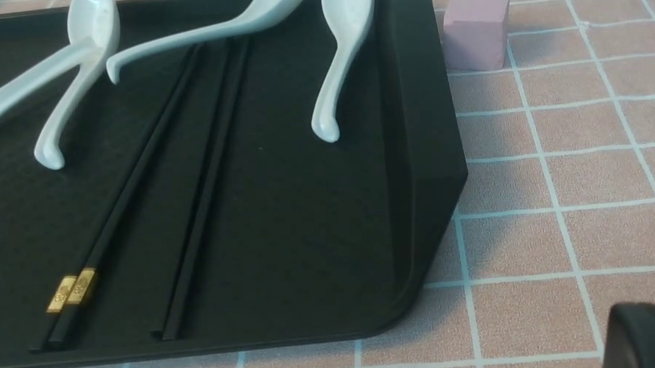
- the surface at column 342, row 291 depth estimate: 294 millimeters.
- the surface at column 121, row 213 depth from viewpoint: 349 millimeters.
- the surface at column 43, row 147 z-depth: 382 millimeters.
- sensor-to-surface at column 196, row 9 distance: 491 millimeters.
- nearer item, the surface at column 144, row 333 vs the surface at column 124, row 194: The surface at column 144, row 333.
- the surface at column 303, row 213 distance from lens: 333 millimeters.
